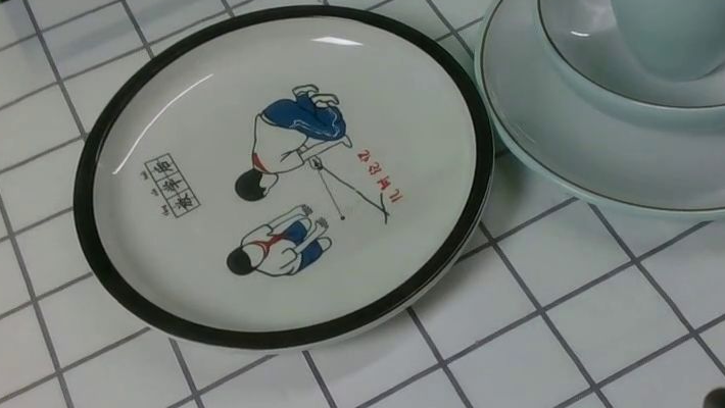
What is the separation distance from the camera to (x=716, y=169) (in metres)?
0.40

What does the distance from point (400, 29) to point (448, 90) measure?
4.4cm

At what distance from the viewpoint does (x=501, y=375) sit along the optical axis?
1.213ft

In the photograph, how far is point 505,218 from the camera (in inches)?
16.13

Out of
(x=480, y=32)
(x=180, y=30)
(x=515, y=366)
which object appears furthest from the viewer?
(x=180, y=30)

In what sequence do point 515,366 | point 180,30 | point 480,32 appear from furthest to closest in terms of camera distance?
1. point 180,30
2. point 480,32
3. point 515,366

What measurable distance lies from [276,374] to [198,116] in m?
0.14

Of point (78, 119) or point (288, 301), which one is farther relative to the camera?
point (78, 119)

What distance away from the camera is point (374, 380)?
0.38 meters

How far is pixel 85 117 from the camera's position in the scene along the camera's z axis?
18.71 inches

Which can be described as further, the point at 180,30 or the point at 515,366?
the point at 180,30

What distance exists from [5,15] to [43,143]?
9.8 centimetres

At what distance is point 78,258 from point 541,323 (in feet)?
0.69

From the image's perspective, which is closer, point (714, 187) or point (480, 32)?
point (714, 187)

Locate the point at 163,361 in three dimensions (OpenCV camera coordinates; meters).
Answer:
(-0.084, 0.067, 0.394)

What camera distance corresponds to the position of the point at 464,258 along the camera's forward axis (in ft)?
1.32

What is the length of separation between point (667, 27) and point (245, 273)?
0.21m

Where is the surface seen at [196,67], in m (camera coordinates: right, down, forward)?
(-0.082, -0.068, 0.466)

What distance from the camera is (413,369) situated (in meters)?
0.38

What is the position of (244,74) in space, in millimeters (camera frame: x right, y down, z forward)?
(-59, -65, 468)

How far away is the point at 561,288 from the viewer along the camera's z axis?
38.8 cm

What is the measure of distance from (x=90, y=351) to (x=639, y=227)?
243mm

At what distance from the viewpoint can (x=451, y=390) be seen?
1.212ft
